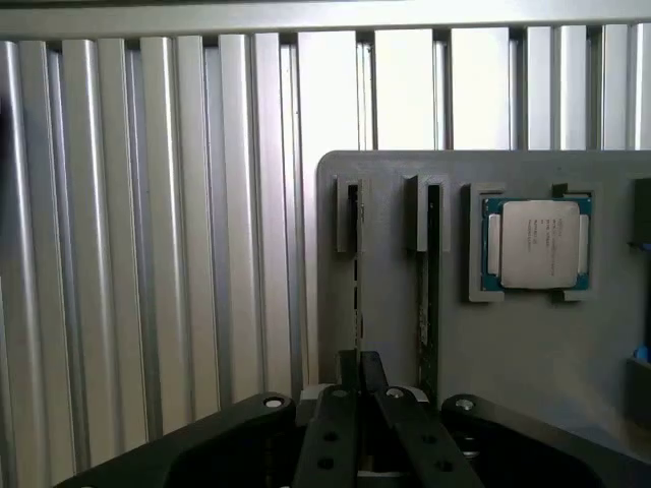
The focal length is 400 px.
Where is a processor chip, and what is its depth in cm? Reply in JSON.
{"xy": [534, 242], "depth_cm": 18.9}
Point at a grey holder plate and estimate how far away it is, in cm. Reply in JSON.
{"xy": [391, 324], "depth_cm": 20.5}
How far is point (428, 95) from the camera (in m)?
0.208
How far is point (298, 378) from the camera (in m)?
0.214
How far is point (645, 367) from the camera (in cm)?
19.6
